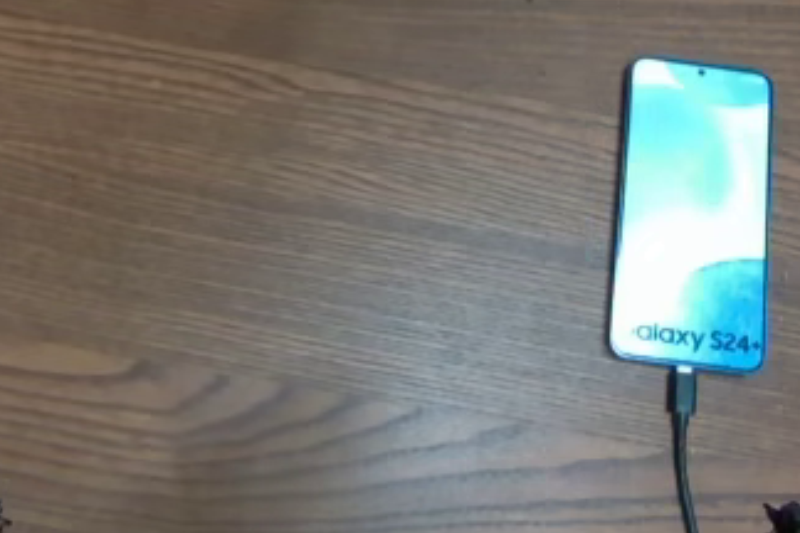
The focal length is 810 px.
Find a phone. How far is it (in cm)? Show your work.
Location: (687, 322)
Edges: (685, 364), (705, 66)
Apparent span = √((705 − 685)² + (364 − 66)²) = 299 px
Actual span ≈ 15.6 cm
Distance from the camera = focal length × actual span / apparent span = 810 × 15.6 / 299 = 42.3 cm
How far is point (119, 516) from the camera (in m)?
0.364
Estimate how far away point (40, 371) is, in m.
0.376
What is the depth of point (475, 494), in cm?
37.2
